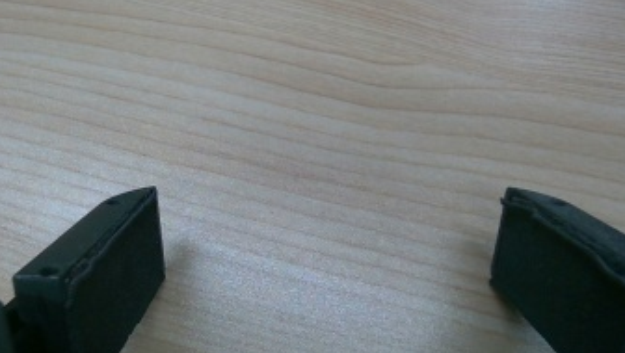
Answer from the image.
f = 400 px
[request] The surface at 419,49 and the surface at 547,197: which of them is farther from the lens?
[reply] surface at 419,49
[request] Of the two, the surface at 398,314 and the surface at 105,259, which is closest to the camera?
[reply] surface at 105,259
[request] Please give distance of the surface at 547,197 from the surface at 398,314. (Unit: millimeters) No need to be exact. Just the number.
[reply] 41
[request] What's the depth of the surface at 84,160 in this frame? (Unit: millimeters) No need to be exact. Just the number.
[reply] 111
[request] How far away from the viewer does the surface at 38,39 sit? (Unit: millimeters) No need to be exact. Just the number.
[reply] 133
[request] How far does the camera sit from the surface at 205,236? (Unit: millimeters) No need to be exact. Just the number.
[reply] 102
